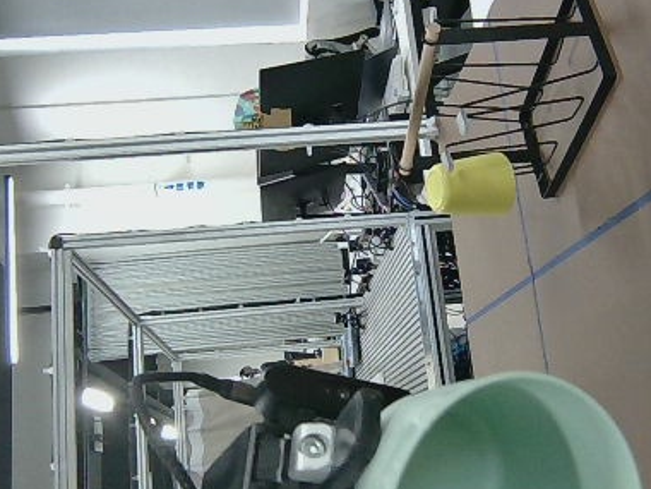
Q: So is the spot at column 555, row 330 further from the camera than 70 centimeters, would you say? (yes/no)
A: Yes.
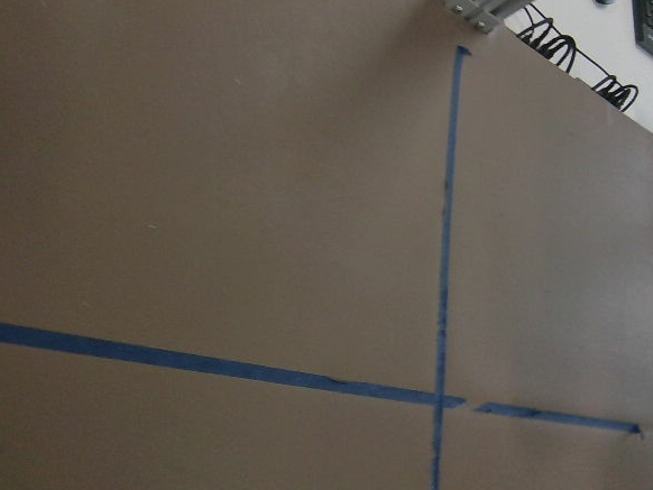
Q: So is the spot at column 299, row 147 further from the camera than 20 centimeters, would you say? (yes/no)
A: Yes.
